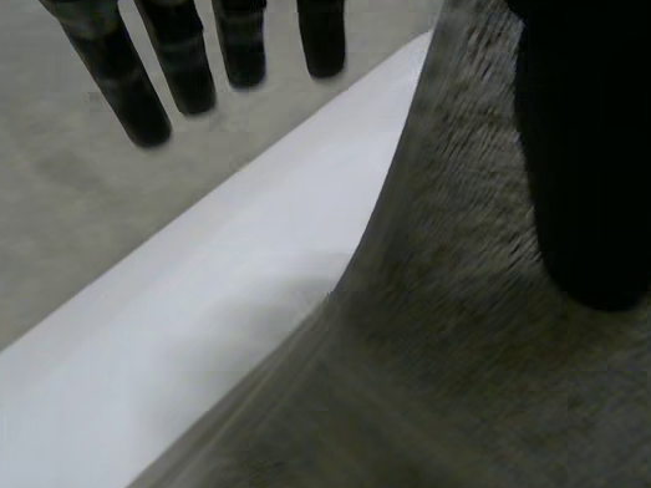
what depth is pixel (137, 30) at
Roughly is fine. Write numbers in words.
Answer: Five hundred thirty-two millimetres
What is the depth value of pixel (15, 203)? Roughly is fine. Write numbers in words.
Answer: Four hundred fifty-eight millimetres
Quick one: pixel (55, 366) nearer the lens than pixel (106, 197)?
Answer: Yes
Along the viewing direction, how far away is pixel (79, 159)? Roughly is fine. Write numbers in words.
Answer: Four hundred ninety-five millimetres
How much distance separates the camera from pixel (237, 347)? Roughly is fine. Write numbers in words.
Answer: Two hundred fifteen millimetres
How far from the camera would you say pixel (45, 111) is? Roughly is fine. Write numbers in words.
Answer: Four hundred seventy-six millimetres
